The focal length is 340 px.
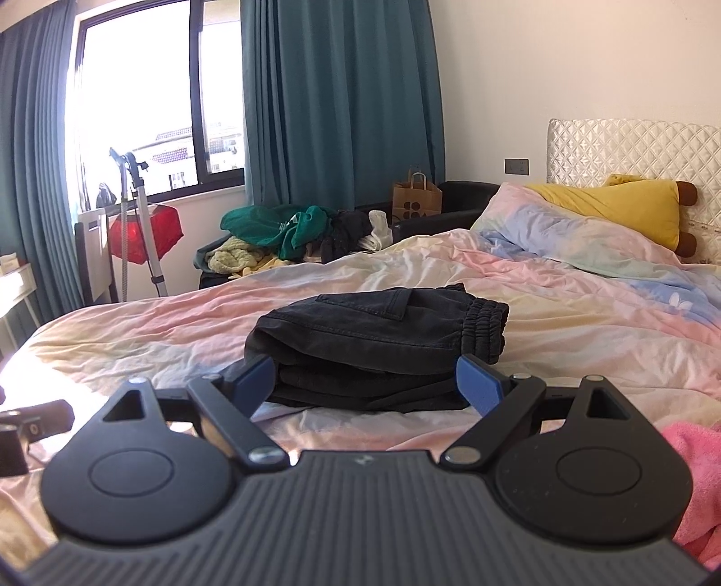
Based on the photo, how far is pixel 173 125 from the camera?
166.7 centimetres

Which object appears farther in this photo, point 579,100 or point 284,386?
point 579,100

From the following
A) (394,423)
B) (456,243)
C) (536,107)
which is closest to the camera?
(394,423)

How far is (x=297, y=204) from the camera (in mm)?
1868

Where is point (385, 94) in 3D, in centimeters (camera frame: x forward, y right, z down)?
(189.3, 11.7, -117.0)

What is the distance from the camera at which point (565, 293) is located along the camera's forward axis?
651 mm

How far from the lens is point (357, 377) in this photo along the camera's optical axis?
1.336ft

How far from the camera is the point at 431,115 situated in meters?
2.037

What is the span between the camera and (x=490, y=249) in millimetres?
955

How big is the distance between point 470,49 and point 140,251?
2.121m

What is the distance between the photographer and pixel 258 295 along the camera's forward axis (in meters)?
0.759

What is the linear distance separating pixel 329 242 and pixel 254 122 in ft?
2.718

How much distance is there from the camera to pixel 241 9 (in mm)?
1387

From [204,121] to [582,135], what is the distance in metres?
2.012

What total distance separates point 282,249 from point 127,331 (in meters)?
1.017

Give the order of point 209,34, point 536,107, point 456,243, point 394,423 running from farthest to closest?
point 209,34
point 536,107
point 456,243
point 394,423

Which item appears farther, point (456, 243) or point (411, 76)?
point (411, 76)

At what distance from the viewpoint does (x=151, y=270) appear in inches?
46.70

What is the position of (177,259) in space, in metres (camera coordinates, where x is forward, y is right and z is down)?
(1.772, -1.125, -0.122)

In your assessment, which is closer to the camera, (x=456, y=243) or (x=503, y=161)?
(x=456, y=243)

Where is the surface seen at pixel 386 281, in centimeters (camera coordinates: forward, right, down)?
(78.2, 4.5, 0.5)

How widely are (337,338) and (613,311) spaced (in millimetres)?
522

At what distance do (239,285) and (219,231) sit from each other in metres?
1.210
